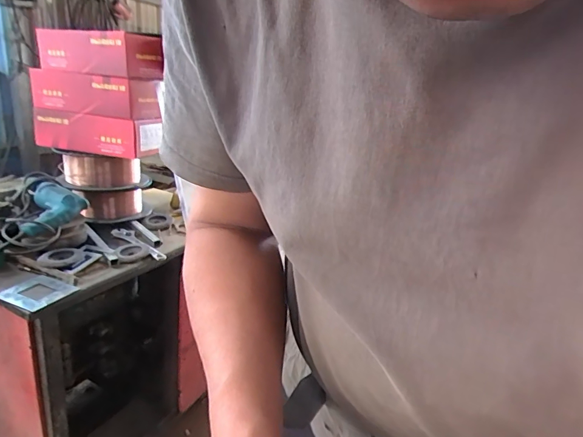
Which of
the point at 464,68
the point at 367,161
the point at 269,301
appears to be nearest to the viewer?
the point at 464,68

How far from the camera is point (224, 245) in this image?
37.0 centimetres

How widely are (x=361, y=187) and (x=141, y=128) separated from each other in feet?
3.691

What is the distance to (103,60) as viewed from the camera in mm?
1127

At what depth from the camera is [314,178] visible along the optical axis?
0.787 ft

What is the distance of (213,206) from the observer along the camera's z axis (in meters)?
0.396

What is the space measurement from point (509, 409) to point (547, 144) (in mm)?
162

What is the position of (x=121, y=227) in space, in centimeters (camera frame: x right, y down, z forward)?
(-52.8, 2.7, 124.6)

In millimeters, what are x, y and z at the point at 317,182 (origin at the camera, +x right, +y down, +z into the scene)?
(15, -21, 239)

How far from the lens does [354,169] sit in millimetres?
217

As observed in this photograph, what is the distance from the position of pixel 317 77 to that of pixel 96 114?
117.7 cm

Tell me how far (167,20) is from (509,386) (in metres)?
0.339

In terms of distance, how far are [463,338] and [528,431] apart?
75 millimetres

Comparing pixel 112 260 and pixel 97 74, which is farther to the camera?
pixel 97 74

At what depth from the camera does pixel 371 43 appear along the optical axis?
0.185 meters

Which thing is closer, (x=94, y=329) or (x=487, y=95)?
(x=487, y=95)

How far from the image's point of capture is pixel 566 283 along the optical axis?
0.629 ft

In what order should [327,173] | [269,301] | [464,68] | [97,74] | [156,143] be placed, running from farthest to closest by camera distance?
[156,143], [97,74], [269,301], [327,173], [464,68]

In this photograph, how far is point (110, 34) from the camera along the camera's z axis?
108.2 cm

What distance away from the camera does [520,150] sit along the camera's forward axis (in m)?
0.178

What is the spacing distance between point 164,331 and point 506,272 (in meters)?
1.412

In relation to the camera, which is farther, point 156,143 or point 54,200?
point 156,143

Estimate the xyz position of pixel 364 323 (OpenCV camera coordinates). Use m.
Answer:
(0.047, 0.067, 0.259)
